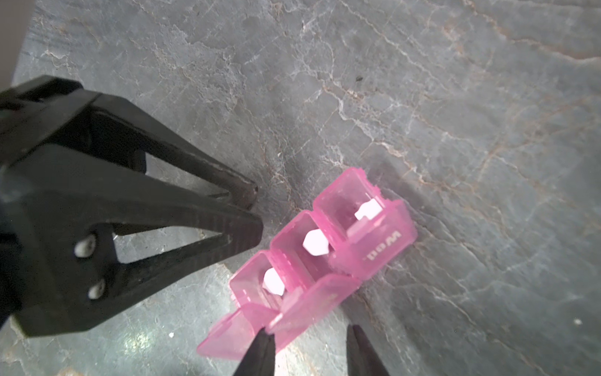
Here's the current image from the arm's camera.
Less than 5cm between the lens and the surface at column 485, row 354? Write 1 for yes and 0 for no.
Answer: 0
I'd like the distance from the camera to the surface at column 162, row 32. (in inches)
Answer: 8.3in from the camera.
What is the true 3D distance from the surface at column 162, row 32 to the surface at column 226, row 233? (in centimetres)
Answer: Estimated: 18.8cm.
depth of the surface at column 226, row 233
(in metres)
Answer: I'd say 0.109m.
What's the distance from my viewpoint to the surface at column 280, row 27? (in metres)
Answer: About 0.170m from the camera.
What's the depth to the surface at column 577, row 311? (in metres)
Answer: About 0.094m from the camera.
